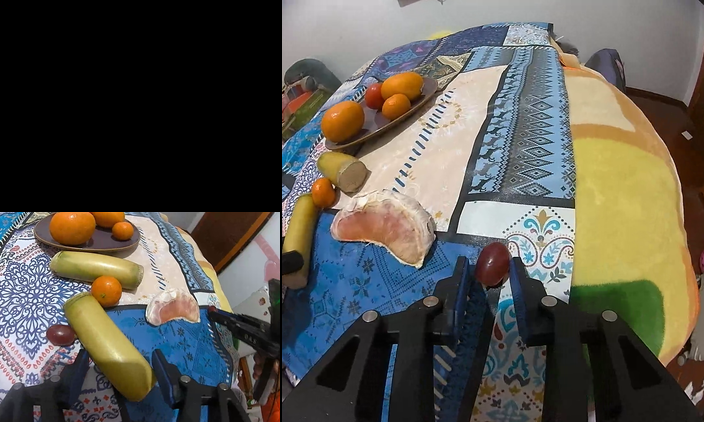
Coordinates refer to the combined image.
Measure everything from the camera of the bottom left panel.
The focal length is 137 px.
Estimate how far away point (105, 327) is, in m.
0.115
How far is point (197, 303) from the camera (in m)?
0.217
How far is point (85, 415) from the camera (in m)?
0.092
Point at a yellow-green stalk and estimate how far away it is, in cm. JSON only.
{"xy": [108, 346], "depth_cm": 10.8}
